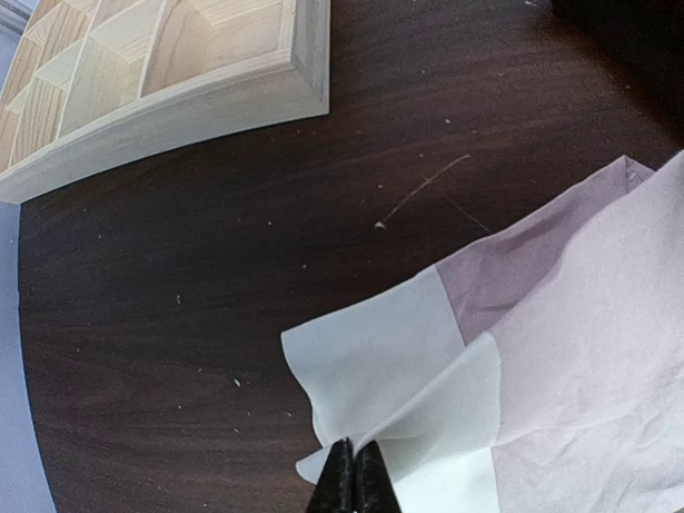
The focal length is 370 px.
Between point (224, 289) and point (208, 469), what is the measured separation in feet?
0.34

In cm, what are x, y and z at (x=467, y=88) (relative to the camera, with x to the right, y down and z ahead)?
(6.0, -8.1, 16.2)

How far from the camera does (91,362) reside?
21.8cm

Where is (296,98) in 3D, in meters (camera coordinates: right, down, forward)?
(-0.022, -0.074, 0.164)

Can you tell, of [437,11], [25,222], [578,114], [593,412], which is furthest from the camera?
[25,222]

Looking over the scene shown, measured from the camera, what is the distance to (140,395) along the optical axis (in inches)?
7.89

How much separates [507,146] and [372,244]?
77 mm

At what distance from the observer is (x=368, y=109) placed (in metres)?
0.17

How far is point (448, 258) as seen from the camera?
0.16 meters

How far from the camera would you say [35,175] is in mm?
218

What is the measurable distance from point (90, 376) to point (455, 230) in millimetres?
256

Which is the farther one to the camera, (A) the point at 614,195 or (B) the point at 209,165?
(B) the point at 209,165

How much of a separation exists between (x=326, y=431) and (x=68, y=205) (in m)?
0.26

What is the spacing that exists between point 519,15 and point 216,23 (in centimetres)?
19.0

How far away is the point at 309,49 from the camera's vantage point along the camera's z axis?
0.15 metres

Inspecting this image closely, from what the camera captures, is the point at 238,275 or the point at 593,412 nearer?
the point at 593,412

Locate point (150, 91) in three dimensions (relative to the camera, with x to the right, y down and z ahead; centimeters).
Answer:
(-10.1, -8.7, 16.6)

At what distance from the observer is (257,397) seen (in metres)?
0.18

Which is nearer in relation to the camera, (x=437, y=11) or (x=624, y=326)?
(x=624, y=326)

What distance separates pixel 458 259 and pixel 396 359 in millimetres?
51

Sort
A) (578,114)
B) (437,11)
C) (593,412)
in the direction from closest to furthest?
(593,412) → (578,114) → (437,11)

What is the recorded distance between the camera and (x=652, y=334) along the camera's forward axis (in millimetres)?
119

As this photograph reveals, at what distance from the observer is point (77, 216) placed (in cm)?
23.8
